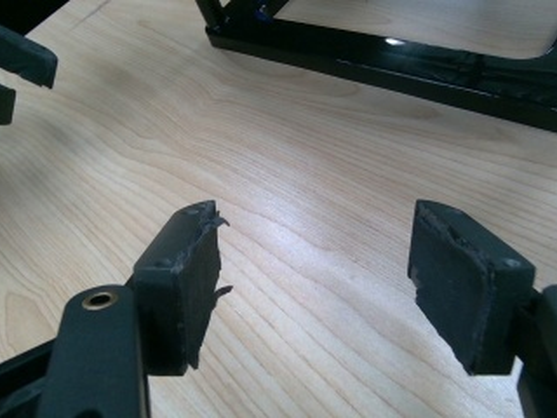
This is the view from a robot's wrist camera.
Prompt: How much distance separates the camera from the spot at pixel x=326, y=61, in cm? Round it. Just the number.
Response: 24

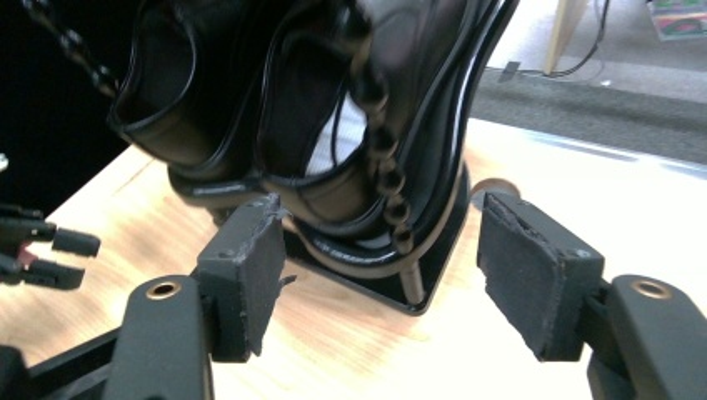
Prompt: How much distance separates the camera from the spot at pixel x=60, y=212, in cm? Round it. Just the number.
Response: 53

